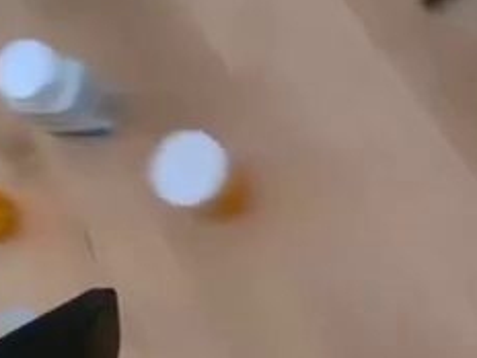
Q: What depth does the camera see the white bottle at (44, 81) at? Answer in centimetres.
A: 40.1 centimetres.
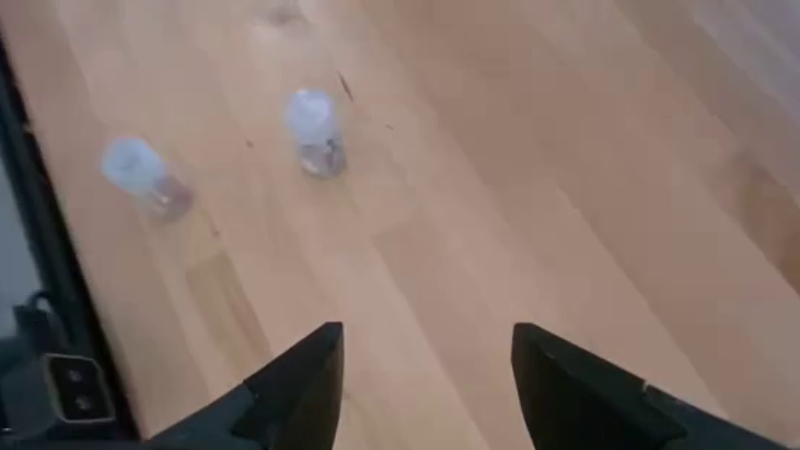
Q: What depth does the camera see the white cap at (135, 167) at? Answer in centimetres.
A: 28.8 centimetres.
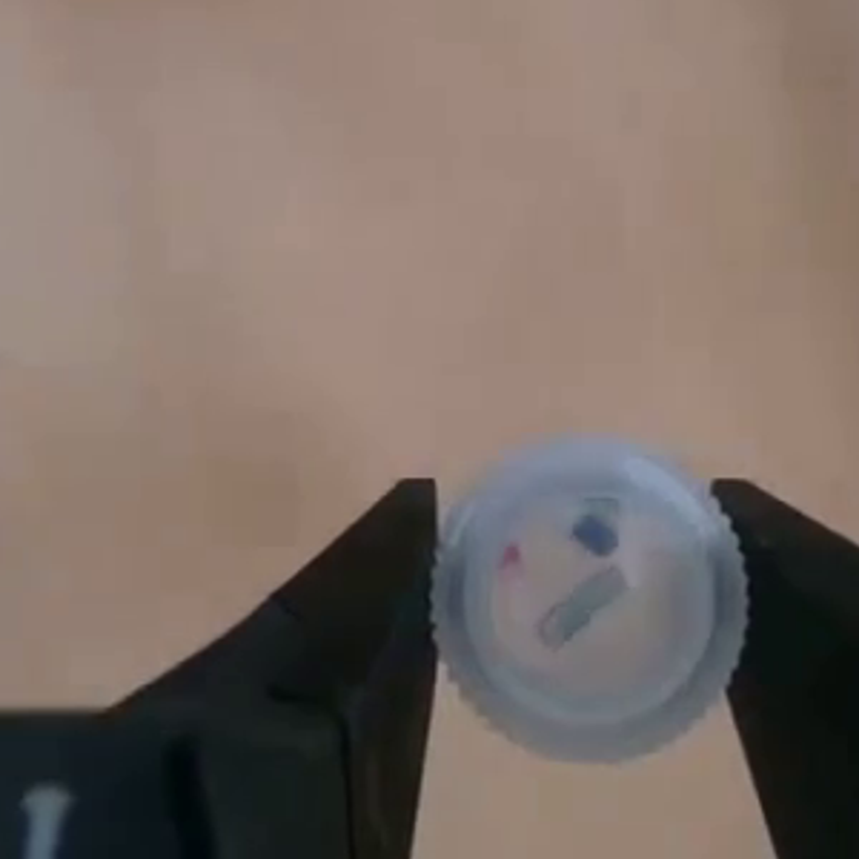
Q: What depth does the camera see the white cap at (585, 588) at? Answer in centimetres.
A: 8.8 centimetres.
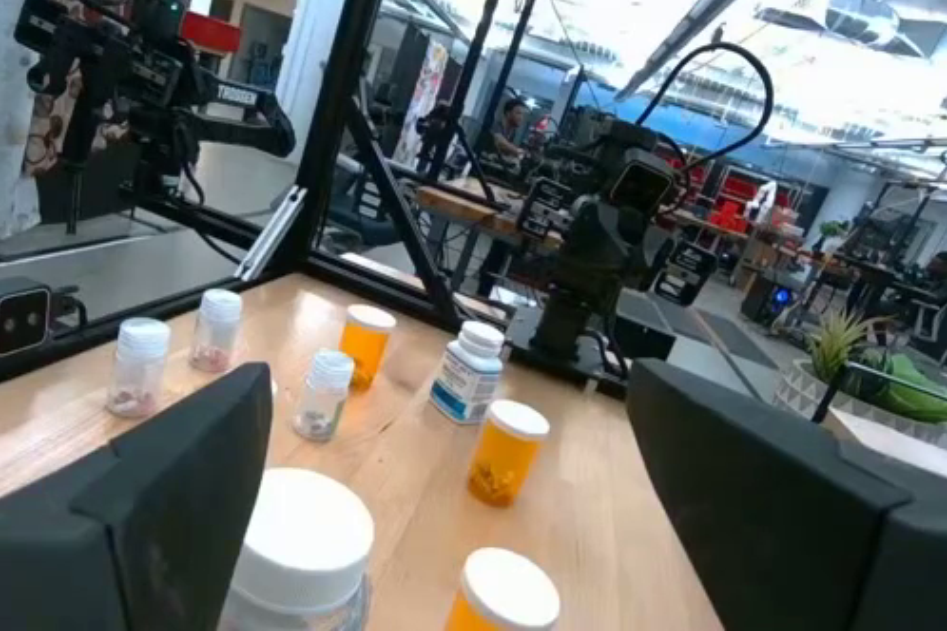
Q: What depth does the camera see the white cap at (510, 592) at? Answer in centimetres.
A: 27.4 centimetres.
